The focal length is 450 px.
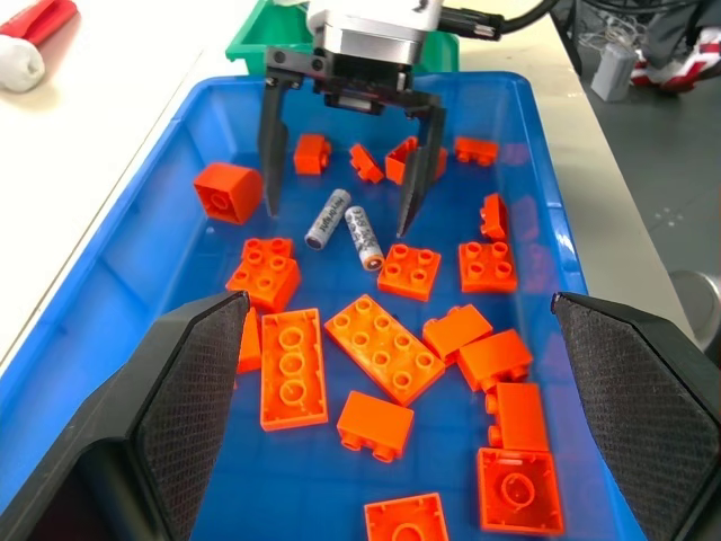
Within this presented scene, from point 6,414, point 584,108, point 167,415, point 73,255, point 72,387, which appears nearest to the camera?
point 167,415

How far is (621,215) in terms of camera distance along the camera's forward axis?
0.870ft

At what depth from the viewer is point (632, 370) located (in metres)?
0.073

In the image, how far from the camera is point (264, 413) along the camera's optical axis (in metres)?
0.199

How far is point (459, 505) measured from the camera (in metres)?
0.178

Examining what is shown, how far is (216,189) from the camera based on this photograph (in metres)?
0.277

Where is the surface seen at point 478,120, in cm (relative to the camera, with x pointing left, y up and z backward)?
(-7.9, 10.4, -29.6)

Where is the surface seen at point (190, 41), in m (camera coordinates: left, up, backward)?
(0.193, 0.265, -0.493)

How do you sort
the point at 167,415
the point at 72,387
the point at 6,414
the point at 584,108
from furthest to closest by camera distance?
the point at 584,108 > the point at 72,387 > the point at 6,414 > the point at 167,415

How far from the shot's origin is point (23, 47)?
0.427 metres

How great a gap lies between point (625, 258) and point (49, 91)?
0.536 m

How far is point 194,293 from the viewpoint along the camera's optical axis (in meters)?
0.260

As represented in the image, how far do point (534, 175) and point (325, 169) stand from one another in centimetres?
15.5

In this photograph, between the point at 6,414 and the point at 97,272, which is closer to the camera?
the point at 6,414

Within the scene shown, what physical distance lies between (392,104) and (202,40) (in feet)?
1.237

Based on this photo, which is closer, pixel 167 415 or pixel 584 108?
pixel 167 415

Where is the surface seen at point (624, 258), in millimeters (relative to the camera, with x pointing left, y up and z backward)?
(-147, 9, -244)

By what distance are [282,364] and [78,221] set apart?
0.680ft

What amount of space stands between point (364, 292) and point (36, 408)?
16.0 cm

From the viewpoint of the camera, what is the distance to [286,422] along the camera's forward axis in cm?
19.6

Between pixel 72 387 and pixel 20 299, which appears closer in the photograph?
pixel 72 387

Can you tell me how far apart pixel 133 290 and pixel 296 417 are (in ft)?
0.375

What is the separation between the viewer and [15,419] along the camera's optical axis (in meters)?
0.173
